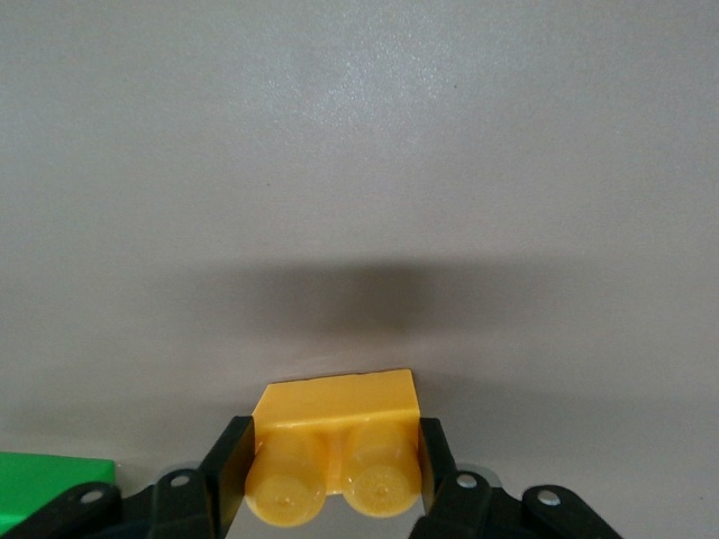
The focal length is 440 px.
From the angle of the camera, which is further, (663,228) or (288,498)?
(663,228)

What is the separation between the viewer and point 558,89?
6.28 inches

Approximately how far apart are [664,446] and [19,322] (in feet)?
0.945

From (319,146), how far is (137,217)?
80mm

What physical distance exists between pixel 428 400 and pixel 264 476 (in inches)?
3.09

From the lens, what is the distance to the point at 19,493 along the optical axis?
0.182 m

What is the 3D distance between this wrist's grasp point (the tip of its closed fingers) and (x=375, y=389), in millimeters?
25

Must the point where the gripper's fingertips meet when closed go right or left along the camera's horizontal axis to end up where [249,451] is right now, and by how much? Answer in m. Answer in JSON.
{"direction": "left", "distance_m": 0.029}

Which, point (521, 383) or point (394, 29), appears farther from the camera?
point (521, 383)

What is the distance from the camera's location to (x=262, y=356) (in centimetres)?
18.8

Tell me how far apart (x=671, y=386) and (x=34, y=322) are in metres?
0.276

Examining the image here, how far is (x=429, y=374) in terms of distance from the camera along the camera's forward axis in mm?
186

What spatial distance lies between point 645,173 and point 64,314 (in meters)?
0.245

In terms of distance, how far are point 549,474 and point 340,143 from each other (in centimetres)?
17.0

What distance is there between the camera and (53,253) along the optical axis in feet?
0.598

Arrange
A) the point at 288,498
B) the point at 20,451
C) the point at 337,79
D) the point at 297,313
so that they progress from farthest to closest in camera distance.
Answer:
the point at 20,451 → the point at 297,313 → the point at 337,79 → the point at 288,498

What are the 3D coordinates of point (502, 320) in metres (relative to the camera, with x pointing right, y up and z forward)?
(0.058, -0.019, 0.180)

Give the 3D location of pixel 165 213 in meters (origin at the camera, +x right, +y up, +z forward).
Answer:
(-0.080, 0.025, 0.176)

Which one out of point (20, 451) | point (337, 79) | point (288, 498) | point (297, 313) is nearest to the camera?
point (288, 498)

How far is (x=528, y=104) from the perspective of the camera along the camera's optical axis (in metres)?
0.161

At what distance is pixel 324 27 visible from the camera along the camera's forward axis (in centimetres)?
15.9

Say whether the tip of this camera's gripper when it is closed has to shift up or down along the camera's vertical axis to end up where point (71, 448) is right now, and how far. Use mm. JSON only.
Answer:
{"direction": "down", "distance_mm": 20}

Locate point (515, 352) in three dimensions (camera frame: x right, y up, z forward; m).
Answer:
(0.064, -0.033, 0.182)

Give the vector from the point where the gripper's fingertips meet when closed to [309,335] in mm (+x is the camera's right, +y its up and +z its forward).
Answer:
(-12, 36, 21)

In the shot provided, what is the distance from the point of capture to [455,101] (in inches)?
6.38

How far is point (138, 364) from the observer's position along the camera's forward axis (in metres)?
0.192

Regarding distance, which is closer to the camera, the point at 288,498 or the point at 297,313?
the point at 288,498
